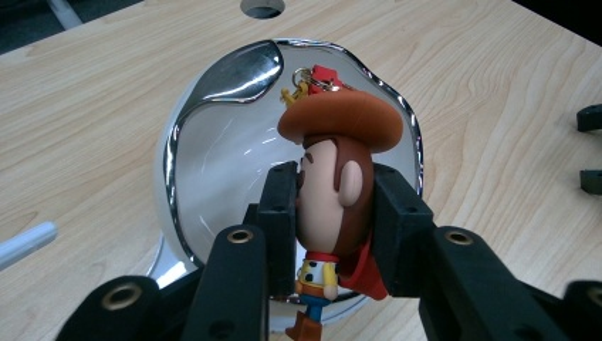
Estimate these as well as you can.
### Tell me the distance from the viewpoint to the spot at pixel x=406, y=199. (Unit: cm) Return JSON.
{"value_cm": 7.8}

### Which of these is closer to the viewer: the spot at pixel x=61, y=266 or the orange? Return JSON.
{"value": null}

